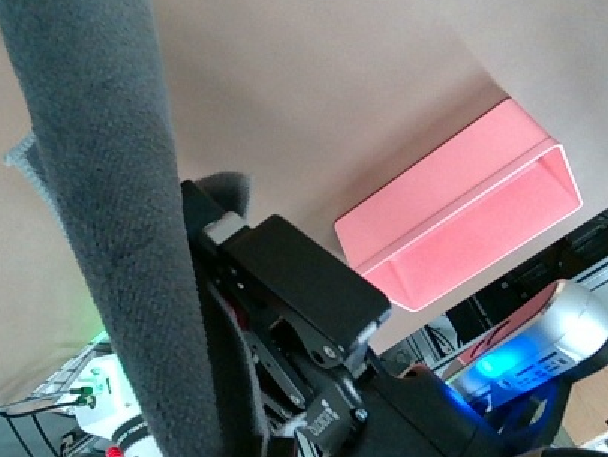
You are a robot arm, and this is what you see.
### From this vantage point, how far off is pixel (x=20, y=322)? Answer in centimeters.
~74.4 cm

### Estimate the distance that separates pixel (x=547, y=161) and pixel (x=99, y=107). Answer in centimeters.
~85.3 cm

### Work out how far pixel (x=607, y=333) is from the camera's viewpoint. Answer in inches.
~10.0 in

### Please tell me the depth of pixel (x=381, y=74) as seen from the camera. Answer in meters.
~0.648 m

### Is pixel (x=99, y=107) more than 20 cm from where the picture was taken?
No

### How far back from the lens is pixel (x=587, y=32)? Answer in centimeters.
~73.9 cm

